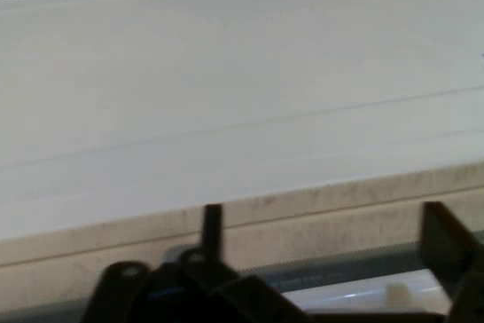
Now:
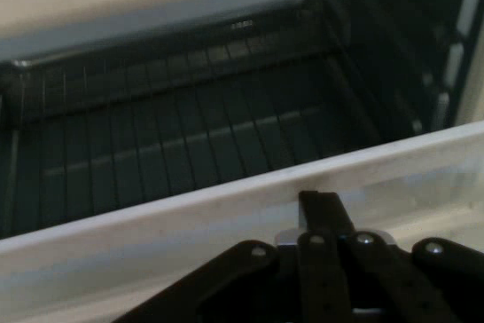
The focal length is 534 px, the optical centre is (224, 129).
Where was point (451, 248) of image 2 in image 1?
on the gripper
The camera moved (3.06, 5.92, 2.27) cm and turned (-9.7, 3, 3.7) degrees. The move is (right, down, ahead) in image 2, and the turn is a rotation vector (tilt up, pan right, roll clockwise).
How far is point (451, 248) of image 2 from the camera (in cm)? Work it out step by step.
Match in image 1: it moves with the camera, so can't triangulate
Estimated depth ≈ 13.5 cm
